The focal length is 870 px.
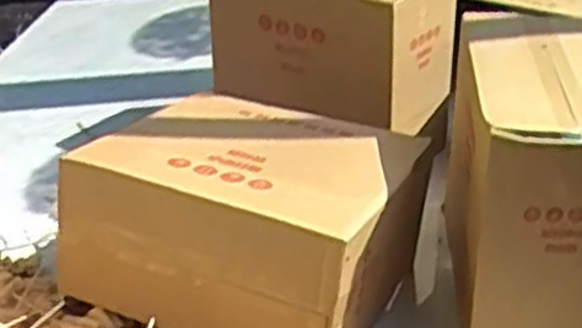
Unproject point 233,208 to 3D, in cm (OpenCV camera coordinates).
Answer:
(-7.2, 5.6, 109.4)

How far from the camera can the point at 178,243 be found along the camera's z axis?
1.12 metres

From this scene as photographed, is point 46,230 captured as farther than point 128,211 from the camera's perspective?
Yes

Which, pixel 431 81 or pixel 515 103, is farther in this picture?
pixel 431 81

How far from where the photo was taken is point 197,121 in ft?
4.33

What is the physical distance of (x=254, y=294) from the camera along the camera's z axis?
1.21 metres

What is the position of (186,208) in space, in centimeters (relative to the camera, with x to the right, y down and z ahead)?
(-13.0, 5.5, 107.4)

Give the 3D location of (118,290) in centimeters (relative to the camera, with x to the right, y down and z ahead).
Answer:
(-23.3, 17.0, 116.4)

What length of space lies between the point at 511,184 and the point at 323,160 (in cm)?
30.2

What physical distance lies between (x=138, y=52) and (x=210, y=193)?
52.62 inches

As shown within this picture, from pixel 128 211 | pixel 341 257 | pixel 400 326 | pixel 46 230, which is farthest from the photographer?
pixel 46 230

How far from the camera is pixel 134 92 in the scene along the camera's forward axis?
205.6cm

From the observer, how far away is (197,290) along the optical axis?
1.19m

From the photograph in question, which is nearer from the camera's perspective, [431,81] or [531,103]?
[531,103]

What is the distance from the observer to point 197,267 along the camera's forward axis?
1.16 meters

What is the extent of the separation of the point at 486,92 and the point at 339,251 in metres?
0.25

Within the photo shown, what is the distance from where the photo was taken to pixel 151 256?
1.12 m

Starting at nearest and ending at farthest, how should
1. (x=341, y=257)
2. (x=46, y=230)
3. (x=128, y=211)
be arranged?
(x=341, y=257) → (x=128, y=211) → (x=46, y=230)

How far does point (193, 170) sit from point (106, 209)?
0.12 m

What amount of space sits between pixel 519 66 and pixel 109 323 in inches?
23.54

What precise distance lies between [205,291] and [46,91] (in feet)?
3.59

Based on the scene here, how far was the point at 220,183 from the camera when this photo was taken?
1.06 m

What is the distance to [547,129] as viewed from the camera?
92.6 cm
